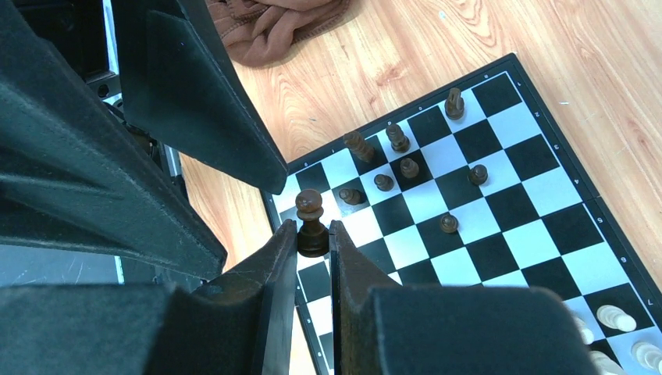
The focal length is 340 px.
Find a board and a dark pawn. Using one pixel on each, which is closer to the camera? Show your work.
Board: at (539, 237), depth ≈ 26.9 cm
Dark pawn: at (313, 232), depth ≈ 13.9 cm
Depths: 13.9 < 26.9
Closer to the camera: dark pawn
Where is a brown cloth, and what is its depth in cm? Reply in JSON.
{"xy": [263, 25], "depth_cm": 38.9}
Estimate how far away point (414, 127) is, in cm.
31.9
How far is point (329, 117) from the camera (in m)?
0.371
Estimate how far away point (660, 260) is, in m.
0.253
